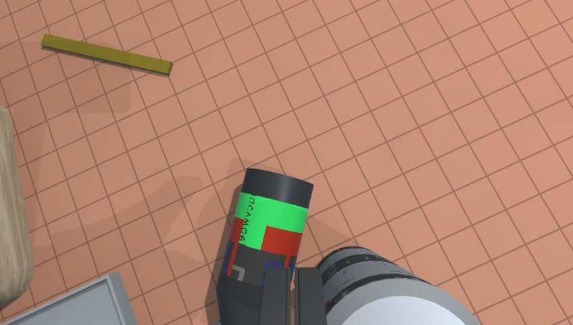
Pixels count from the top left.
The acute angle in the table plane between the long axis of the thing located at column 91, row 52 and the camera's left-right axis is 15°.
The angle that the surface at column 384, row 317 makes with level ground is 0°.
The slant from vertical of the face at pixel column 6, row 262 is 0°.
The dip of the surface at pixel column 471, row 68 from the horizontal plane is 0°.
